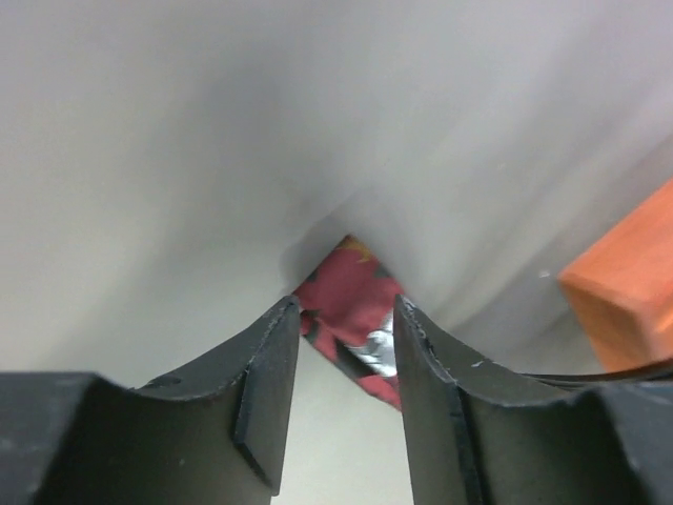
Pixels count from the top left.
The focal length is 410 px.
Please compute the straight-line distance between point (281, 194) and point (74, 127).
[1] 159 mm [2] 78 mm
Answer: [2] 78 mm
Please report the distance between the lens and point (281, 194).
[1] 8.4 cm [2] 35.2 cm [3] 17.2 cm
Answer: [3] 17.2 cm
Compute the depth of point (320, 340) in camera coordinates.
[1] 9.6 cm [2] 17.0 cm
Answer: [2] 17.0 cm
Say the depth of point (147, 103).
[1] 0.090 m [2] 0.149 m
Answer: [2] 0.149 m
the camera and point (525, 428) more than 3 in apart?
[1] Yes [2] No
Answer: [2] No
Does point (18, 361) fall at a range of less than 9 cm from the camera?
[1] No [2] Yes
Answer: [1] No
